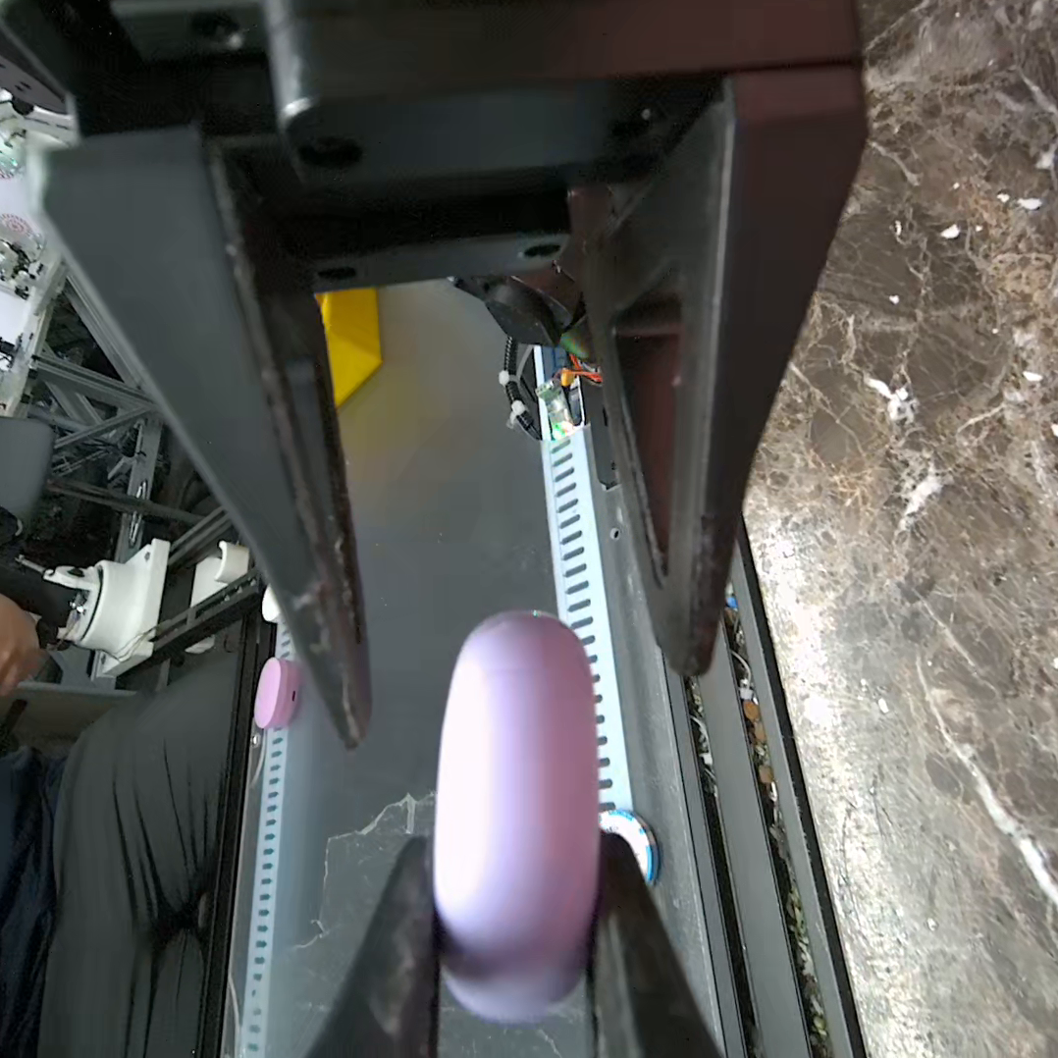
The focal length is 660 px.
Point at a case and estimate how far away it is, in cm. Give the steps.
Position in the image: (516, 803)
Opposite edges: (435, 812), (602, 823)
Size in pixels = √((602 - 435)² + (823 - 812)²) = 167 px
Physical size ≈ 2.0 cm
Depth = focal length · physical size / size in pixels = 660 · 2.0 / 167 = 7.9 cm
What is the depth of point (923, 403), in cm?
31.2
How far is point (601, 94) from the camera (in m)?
0.079
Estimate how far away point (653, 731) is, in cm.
36.3
